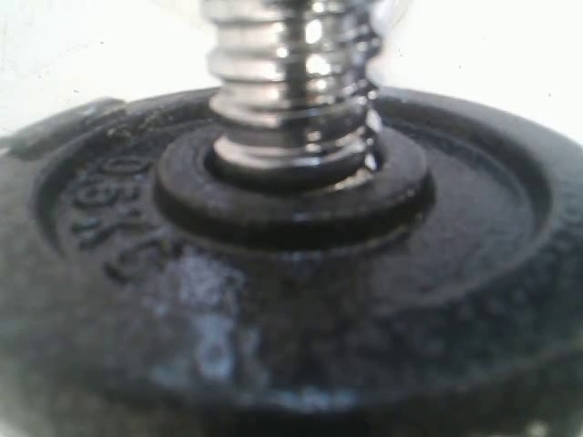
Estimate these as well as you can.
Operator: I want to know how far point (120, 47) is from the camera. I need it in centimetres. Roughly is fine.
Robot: 19 centimetres
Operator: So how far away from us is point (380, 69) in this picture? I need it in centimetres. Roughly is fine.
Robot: 22 centimetres
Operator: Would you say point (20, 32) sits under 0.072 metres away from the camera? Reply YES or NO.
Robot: NO
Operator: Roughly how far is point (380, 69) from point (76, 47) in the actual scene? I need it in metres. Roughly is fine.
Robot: 0.13 metres
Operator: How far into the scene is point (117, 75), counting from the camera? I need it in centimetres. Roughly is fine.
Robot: 19 centimetres
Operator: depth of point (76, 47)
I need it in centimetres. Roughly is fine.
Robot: 18 centimetres
